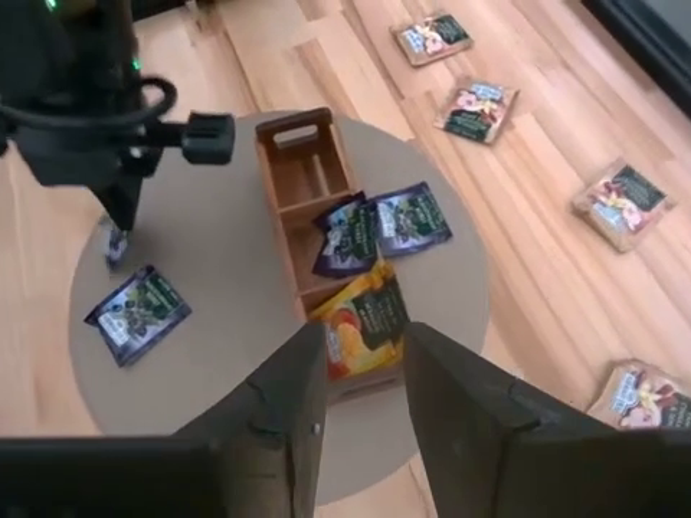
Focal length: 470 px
Depth estimate for point 497,88, please. Use inches. -> Roughly 19 in
Which is farther away in this picture, point 475,479 or point 632,148? -> Point 632,148
Camera-to-point 603,193 range, in inches? -> Roughly 17 in
How far away does point 123,121 sit from the point where this was shot, in inches? -> Roughly 11 in
Would you say point 552,75 lies more than 40 in from where the camera is? -> No
Tell me the distance from the viewpoint to point 278,334. Use inches. -> Roughly 16 in
